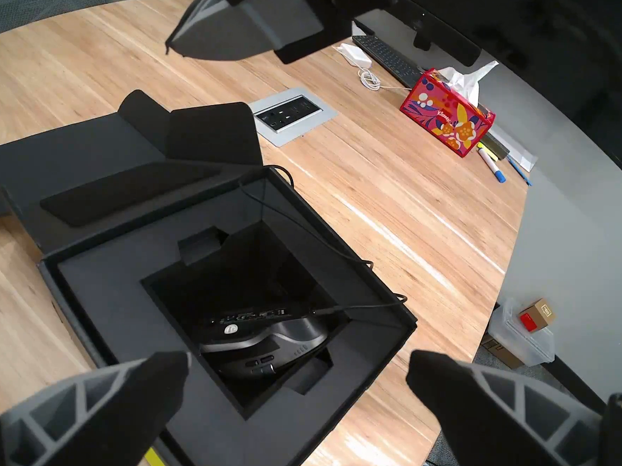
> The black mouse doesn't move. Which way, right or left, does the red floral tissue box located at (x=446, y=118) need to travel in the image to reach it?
left
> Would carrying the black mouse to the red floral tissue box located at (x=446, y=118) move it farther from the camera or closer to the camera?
farther
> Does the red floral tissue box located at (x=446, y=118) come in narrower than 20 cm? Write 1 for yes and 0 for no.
1
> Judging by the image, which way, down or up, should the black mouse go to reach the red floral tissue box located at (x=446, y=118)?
up
